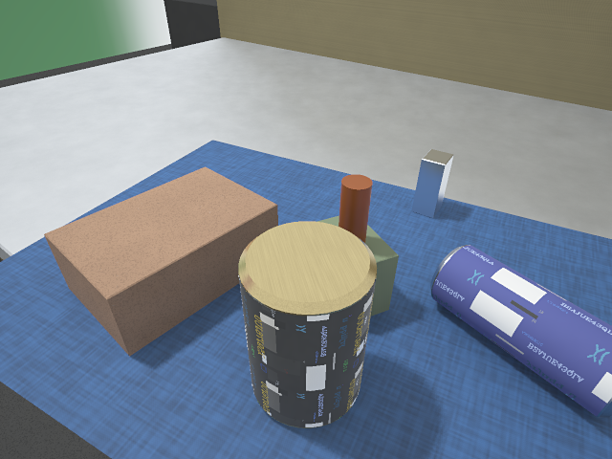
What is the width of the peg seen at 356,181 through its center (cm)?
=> 2
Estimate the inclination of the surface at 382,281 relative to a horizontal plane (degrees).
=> 90
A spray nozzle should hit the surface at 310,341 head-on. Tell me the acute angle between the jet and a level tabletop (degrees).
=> 0
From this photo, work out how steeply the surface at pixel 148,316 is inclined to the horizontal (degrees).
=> 90
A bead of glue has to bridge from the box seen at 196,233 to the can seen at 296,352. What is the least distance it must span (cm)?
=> 7
